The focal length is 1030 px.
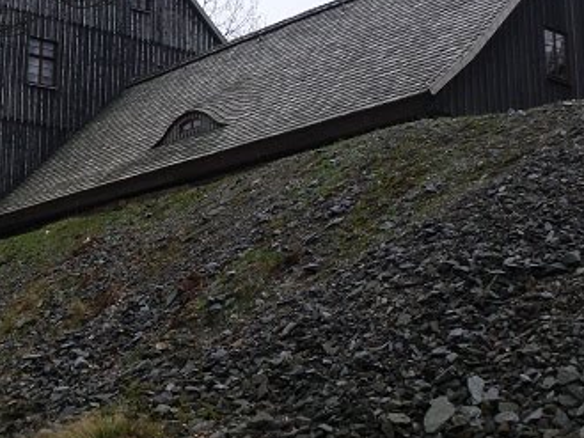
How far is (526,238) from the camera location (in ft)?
37.2

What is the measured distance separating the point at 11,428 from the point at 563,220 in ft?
21.3

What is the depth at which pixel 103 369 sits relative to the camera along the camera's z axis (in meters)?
12.1

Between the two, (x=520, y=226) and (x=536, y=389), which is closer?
(x=536, y=389)

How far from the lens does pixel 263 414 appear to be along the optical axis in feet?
31.8

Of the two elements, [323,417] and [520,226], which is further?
[520,226]

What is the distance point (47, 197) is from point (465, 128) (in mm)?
11546

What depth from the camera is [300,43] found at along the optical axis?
2347 cm

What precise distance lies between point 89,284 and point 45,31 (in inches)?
539

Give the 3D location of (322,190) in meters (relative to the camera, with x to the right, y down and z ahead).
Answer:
(0.44, -0.42, 15.24)

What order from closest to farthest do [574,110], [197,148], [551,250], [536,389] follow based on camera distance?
[536,389]
[551,250]
[574,110]
[197,148]

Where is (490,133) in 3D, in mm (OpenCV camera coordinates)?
(2892, -1246, 15108)

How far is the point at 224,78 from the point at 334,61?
408cm

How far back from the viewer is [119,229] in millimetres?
18138

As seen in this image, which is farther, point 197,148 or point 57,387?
point 197,148

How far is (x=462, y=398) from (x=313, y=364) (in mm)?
1808

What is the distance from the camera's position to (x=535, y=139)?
14.2 meters

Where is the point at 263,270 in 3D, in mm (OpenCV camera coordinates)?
(-368, 657, 13224)

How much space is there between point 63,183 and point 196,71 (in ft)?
15.3

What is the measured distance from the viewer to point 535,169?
42.8 feet

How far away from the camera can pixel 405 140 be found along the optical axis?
15978mm

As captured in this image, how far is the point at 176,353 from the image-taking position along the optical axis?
11.8 metres

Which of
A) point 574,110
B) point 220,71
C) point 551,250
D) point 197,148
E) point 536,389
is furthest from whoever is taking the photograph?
point 220,71
